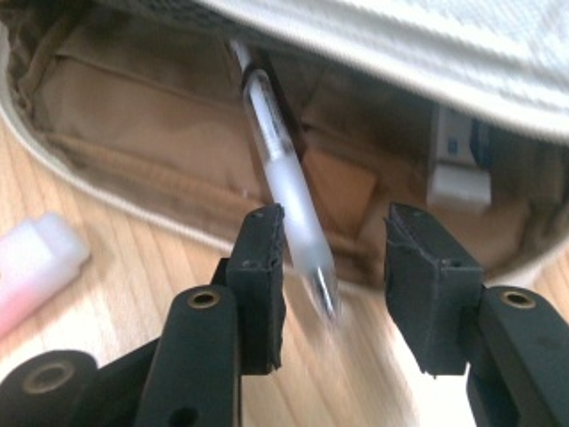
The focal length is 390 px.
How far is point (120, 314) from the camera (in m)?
0.128
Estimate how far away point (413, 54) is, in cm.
7.6
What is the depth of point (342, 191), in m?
0.126
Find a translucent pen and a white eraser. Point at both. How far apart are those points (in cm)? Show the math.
Translucent pen: pixel (285, 178), depth: about 12.6 cm
White eraser: pixel (459, 173), depth: about 12.4 cm
Gap in the image plane: about 5.6 cm
Depth gap = 12.6 - 12.4 = 0.2 cm
Total distance = sqrt(gap in the image plane^2 + depth gap^2) = sqrt(5.6^2 + 0.2^2) = 5.6 cm
